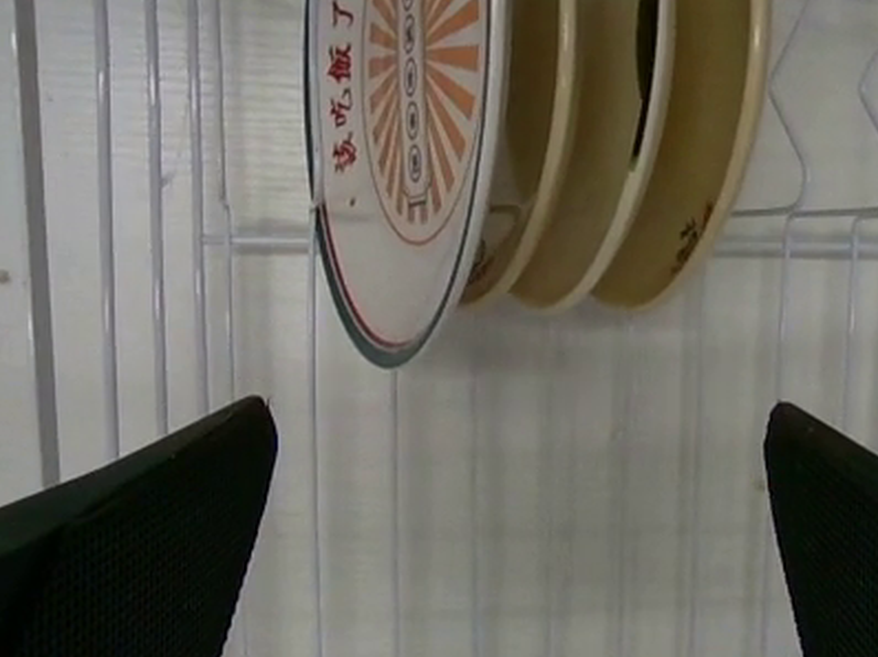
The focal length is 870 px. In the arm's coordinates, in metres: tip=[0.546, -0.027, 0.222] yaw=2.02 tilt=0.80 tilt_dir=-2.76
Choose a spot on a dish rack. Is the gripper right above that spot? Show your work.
Dish rack: at (519, 536)
Where the gripper would land: (503, 320)
Offset right in the image ≈ 0.008 m
Offset up in the image ≈ -0.092 m
Image right, in the arm's axes = (cos(yaw), sin(yaw)) = (cos(2.02), sin(2.02)) = (-0.434, 0.901)
Image up, in the arm's axes = (-sin(yaw), cos(yaw)) = (-0.901, -0.434)
Move = offset right × image right + offset up × image up = 0.008 × (-0.434, 0.901) + (-0.092) × (-0.901, -0.434) = (0.079, 0.047) m
New position = tip + move = (0.546, -0.027) + (0.079, 0.047) = (0.625, 0.020) m
Distance to move = √(0.079² + 0.047²) = 0.092 m
Lined up (within 0.02 m)? 0.092 ≥ 0.02, so no
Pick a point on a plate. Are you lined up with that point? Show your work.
Plate: at (426, 56)
Where the gripper would land: (503, 320)
Offset right in the image ≈ -0.023 m
Offset up in the image ≈ 0.081 m
Image right, in the arm's axes = (cos(yaw), sin(yaw)) = (cos(2.02), sin(2.02)) = (-0.434, 0.901)
Image up, in the arm's axes = (-sin(yaw), cos(yaw)) = (-0.901, -0.434)
Move = offset right × image right + offset up × image up = -0.023 × (-0.434, 0.901) + 0.081 × (-0.901, -0.434) = (-0.063, -0.056) m
New position = tip + move = (0.546, -0.027) + (-0.063, -0.056) = (0.483, -0.083) m
Distance to move = √((-0.063)² + (-0.056)²) = 0.084 m
Lined up (within 0.02 m)? 0.084 ≥ 0.02, so no
